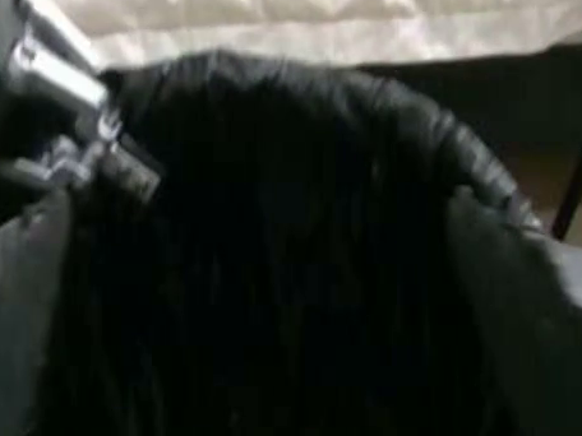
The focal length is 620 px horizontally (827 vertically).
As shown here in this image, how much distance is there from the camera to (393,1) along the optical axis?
25.19 inches

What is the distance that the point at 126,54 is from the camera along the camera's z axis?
1.836 ft

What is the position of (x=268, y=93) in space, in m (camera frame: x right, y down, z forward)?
(-0.011, -0.041, 0.273)

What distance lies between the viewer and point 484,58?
0.78 meters

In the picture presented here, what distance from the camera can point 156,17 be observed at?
1.809 feet

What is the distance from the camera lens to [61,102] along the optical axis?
0.797ft

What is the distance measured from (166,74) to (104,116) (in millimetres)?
33

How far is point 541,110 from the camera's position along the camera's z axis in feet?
2.84

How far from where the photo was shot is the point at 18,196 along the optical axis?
0.24 m

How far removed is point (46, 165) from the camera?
245 millimetres

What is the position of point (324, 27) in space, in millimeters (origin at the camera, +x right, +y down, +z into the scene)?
(31, -142, 625)

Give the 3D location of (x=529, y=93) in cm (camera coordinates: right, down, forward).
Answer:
(30.1, -12.0, 83.8)

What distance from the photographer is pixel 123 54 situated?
0.56 meters
